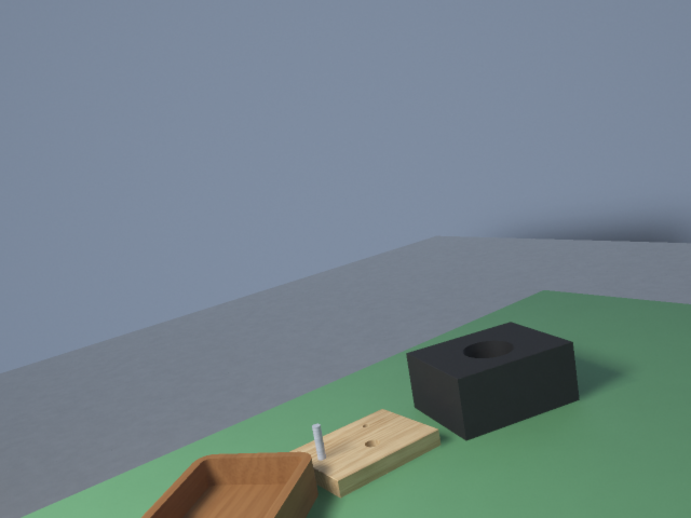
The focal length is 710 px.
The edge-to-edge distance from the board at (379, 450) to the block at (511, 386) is 1.9 centimetres.
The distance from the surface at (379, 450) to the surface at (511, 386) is 12.5 centimetres.
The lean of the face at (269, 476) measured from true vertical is 0 deg.
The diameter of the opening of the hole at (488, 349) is 4.6 centimetres.
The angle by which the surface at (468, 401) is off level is 90 deg.
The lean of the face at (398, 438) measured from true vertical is 90 deg.
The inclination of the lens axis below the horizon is 11 deg.
